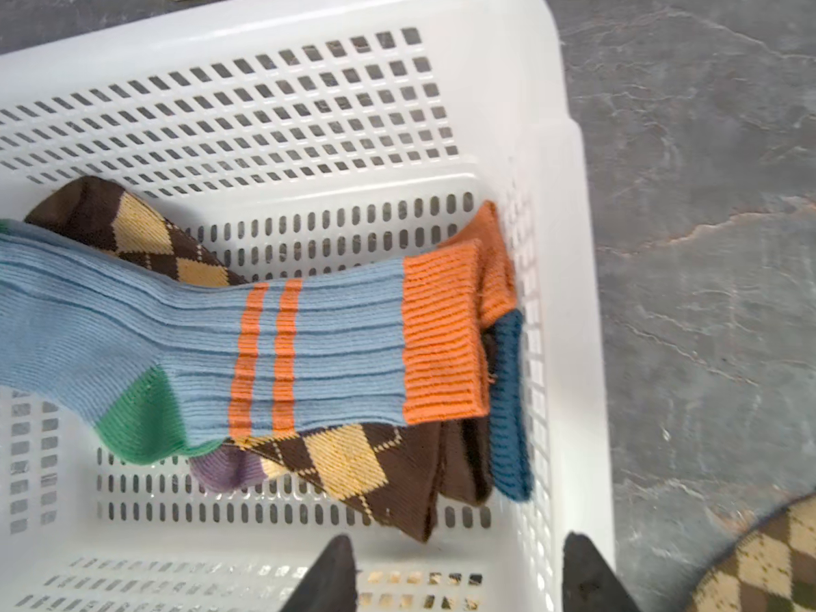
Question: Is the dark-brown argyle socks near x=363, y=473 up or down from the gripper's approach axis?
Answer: To aim directly at the dark-brown argyle socks near x=363, y=473, the end effector must shift, in its own frame, down.

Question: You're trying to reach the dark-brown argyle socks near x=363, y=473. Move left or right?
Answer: For alignment with the dark-brown argyle socks near x=363, y=473, the direction of travel is left.

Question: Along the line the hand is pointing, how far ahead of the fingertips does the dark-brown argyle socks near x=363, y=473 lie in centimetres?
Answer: Ignoring sideways offset, the dark-brown argyle socks near x=363, y=473 are ahead of the fingertips along the gripper's axis by 10.1 centimetres.

